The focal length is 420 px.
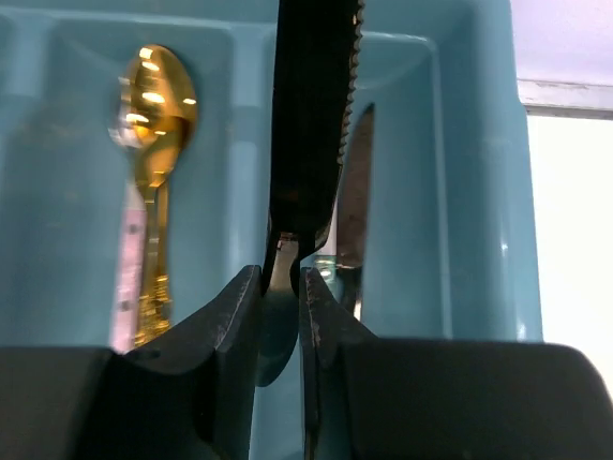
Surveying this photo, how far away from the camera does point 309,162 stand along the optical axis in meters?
0.11

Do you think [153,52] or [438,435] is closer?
[438,435]

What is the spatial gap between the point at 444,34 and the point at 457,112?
46 mm

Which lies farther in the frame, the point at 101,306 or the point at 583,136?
the point at 583,136

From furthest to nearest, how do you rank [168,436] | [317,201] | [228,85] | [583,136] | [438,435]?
[583,136]
[228,85]
[317,201]
[168,436]
[438,435]

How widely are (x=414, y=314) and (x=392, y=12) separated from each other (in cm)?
17.2

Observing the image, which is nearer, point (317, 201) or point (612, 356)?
point (317, 201)

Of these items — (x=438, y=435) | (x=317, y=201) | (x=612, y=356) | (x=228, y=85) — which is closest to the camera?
(x=438, y=435)

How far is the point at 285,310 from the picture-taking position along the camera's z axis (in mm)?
142

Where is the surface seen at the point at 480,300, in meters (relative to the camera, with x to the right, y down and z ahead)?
(0.084, 0.034, 0.204)

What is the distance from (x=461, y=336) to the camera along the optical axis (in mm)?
214

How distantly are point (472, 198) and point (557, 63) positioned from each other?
0.556ft

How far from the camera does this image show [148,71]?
23.8cm

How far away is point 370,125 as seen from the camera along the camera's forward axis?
0.28 meters

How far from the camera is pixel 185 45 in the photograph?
242 mm

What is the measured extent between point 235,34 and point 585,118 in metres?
0.27

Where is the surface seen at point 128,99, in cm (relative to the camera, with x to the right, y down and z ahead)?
(-10.6, -7.7, 24.3)

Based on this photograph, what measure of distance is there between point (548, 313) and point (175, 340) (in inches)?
11.30

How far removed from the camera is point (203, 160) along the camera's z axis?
0.26 meters

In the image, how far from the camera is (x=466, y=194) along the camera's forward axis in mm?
217

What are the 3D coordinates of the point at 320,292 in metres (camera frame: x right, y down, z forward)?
(0.004, 0.017, 0.114)

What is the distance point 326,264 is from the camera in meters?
0.26

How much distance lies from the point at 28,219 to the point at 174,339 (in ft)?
0.59
